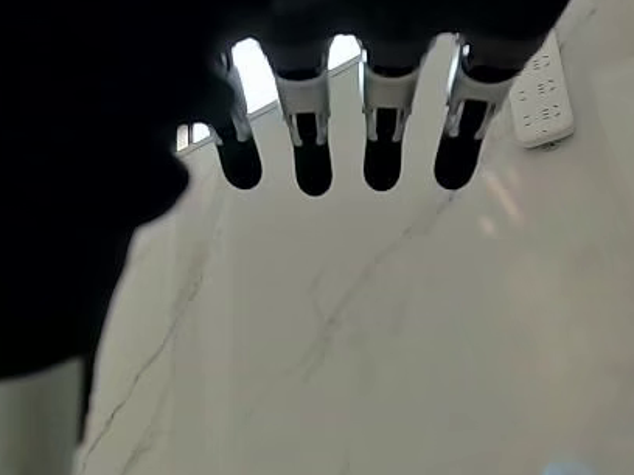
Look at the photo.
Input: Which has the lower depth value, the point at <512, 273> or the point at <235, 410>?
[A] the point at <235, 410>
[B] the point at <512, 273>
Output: [B] the point at <512, 273>
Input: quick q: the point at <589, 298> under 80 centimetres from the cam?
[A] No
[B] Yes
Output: [B] Yes
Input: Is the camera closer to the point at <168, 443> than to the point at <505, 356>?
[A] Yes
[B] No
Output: [B] No
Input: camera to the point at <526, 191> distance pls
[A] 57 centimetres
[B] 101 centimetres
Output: [A] 57 centimetres
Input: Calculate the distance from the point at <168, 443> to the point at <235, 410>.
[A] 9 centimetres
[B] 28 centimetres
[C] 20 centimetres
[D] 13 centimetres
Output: [D] 13 centimetres
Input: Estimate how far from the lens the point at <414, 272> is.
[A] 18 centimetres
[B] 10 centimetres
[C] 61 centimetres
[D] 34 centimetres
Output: [C] 61 centimetres
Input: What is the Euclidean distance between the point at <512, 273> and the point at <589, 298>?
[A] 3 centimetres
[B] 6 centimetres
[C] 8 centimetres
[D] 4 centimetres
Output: [C] 8 centimetres
